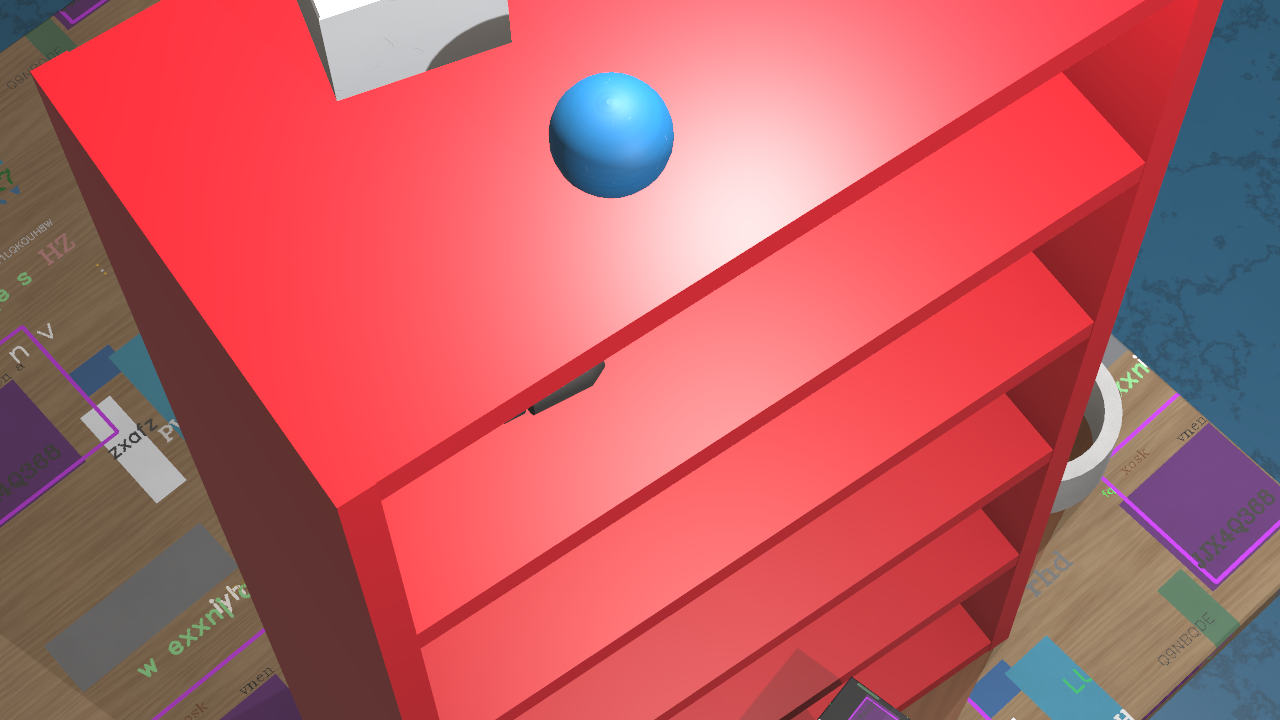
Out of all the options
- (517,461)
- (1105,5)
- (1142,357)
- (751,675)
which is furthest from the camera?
(1142,357)

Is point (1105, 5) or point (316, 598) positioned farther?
point (316, 598)

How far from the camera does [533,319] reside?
79.9 cm

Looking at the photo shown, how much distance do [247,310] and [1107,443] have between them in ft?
2.57

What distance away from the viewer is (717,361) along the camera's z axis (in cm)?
94.2

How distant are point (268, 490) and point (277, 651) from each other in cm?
42.5

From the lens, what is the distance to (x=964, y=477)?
1.21 meters

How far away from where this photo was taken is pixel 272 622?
124.5 centimetres

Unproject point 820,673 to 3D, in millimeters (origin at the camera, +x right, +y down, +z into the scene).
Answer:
(93, 162, 1310)

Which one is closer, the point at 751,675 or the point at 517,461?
the point at 517,461

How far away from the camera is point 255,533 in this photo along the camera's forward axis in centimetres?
105.8

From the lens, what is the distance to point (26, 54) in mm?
1663

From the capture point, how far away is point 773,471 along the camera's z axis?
3.504 ft

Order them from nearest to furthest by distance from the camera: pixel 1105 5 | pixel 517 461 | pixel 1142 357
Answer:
pixel 1105 5, pixel 517 461, pixel 1142 357

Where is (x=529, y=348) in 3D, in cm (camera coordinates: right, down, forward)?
(-3.5, -0.4, 79.5)

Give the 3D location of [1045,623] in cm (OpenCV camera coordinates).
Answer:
(23.6, 15.3, 147.9)

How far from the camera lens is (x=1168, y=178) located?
93.18 inches

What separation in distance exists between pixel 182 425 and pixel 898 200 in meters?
0.32

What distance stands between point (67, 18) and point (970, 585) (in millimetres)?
734

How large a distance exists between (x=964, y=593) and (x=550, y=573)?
1.152ft

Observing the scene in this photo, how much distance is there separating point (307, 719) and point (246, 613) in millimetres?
102

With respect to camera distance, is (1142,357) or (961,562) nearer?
(961,562)

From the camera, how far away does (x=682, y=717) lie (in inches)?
51.21
